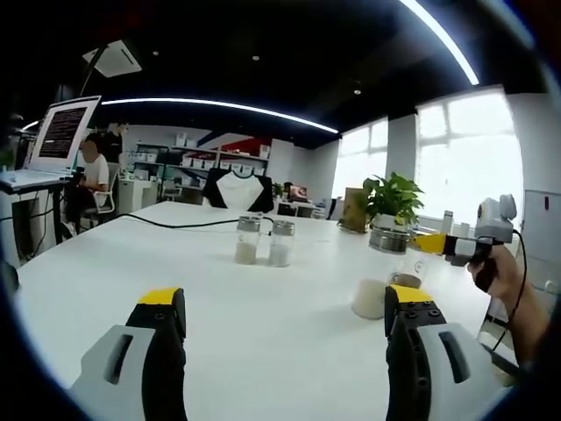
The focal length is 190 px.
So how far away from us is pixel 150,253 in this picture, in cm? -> Roughly 27.6 cm.
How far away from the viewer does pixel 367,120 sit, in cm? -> Roughly 321.6 cm.
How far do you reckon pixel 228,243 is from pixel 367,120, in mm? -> Roughly 3800 mm.
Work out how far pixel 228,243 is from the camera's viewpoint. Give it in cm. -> Roughly 45.4 cm.
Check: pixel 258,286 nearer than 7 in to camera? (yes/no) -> No.
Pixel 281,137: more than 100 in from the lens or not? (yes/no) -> Yes.
